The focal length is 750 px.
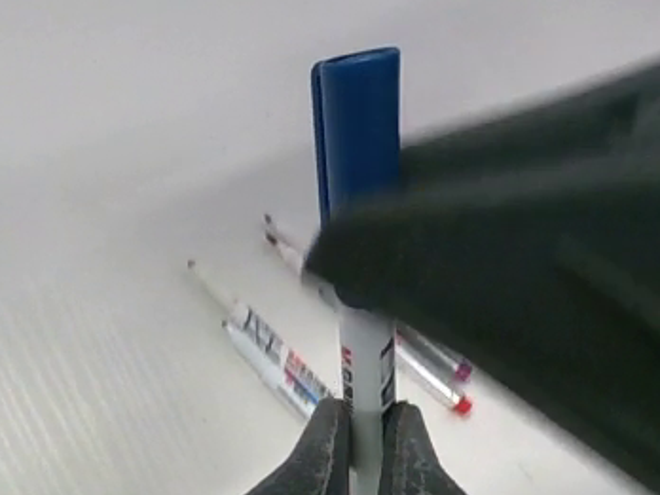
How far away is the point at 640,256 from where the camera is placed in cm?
9.8

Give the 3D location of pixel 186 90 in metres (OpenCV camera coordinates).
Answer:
(-0.074, -0.081, 0.409)

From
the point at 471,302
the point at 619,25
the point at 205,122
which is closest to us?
the point at 471,302

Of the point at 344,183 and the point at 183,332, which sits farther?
the point at 183,332

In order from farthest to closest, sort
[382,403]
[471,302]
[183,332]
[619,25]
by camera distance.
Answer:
[619,25], [183,332], [382,403], [471,302]

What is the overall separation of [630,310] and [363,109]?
4.8 cm

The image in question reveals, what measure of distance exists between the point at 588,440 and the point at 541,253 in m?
0.03

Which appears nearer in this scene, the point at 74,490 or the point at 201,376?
the point at 74,490

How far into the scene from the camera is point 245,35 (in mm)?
443

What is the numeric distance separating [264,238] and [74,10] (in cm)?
15.3

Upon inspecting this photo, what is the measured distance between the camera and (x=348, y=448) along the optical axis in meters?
0.11

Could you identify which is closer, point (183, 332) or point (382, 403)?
point (382, 403)

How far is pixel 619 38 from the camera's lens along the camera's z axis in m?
0.58

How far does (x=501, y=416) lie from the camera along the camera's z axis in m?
0.38

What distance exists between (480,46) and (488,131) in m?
0.42

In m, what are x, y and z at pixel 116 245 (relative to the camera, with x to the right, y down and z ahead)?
(-0.096, 0.000, 0.352)

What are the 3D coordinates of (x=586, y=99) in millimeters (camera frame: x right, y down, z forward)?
(41, -23, 117)

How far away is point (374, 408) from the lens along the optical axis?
0.13 metres

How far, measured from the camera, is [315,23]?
46.8cm

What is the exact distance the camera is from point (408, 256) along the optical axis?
10.6 cm

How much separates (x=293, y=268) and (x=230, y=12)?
0.16 metres

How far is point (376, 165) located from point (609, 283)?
38 millimetres

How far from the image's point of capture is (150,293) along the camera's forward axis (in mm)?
346
